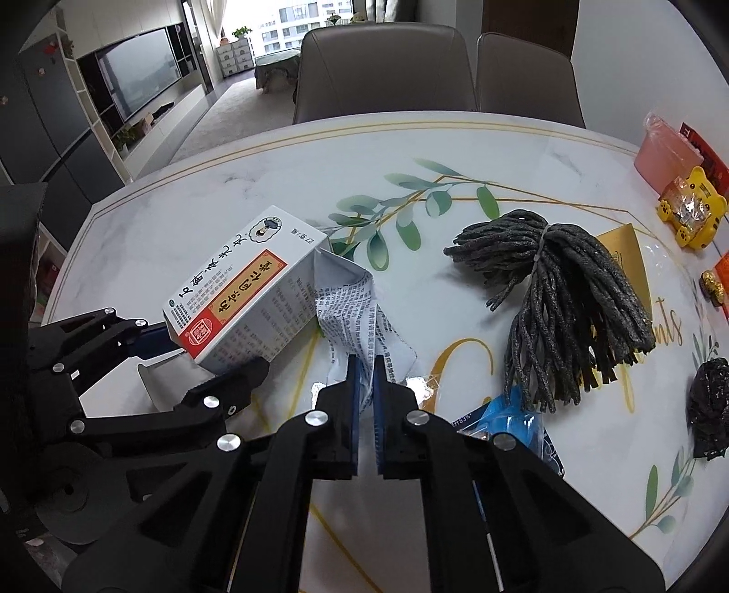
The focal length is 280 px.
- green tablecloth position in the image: Green tablecloth not visible.
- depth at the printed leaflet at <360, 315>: 12 cm.
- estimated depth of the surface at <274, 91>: 243 cm.
